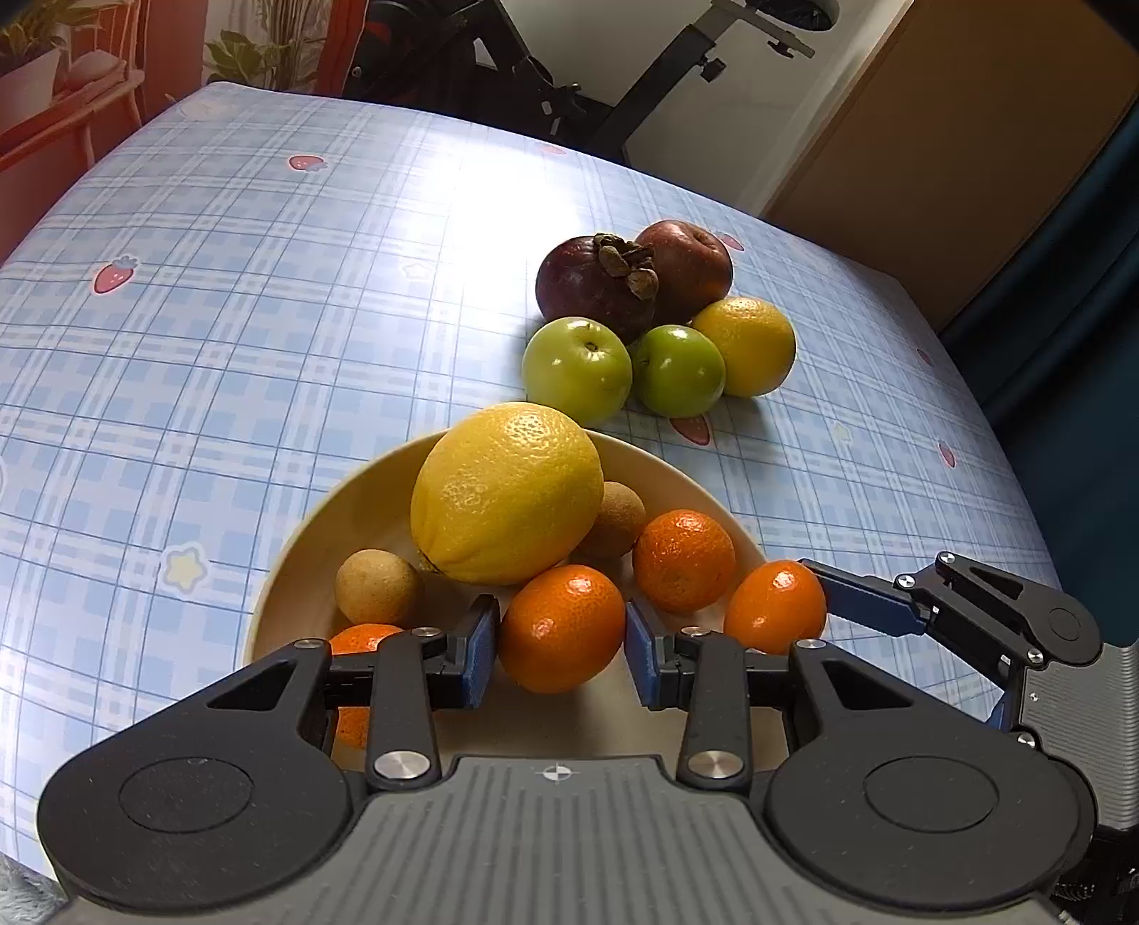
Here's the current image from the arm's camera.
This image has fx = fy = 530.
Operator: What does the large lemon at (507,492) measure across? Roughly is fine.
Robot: about 6 cm
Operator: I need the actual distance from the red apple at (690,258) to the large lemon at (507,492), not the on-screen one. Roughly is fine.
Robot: about 19 cm
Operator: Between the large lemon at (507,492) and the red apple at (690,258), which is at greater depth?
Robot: the red apple
